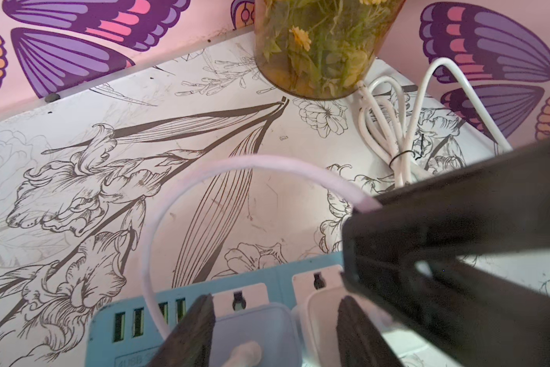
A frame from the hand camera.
How far forward is the blue power strip, measured from the fingertips along where the gripper points? No need to be exact.
2 centimetres
Relative to where the hand is now, is the blue power strip left or right?
left
